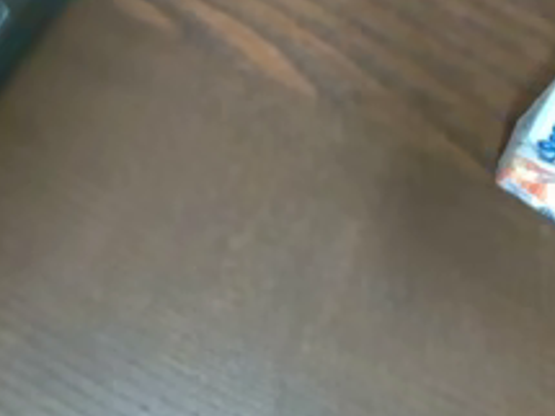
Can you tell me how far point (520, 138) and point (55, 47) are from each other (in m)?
0.18

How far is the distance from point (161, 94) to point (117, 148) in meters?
0.03

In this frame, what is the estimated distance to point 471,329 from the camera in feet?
1.01

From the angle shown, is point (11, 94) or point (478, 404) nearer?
point (478, 404)

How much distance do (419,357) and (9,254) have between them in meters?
0.16

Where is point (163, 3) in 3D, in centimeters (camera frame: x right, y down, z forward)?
(-4.4, -8.0, 33.9)

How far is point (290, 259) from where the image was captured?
1.044ft

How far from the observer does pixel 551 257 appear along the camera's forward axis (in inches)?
12.21

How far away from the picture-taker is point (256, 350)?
314mm

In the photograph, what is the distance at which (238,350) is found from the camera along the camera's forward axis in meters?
0.31

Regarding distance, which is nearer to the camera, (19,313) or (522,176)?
(522,176)

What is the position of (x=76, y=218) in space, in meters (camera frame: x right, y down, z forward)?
(-0.075, 0.004, 0.328)

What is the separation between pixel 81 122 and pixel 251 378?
118 mm

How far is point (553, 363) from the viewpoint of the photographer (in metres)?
0.30

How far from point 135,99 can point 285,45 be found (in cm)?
6.2

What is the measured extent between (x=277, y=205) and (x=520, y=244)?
0.09 metres

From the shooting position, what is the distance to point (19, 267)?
1.070 feet

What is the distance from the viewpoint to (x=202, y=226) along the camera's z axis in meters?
0.32

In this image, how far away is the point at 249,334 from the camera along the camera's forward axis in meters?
0.32

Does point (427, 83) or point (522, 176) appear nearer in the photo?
point (522, 176)

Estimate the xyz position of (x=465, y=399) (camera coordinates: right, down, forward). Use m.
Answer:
(0.070, 0.071, 0.304)
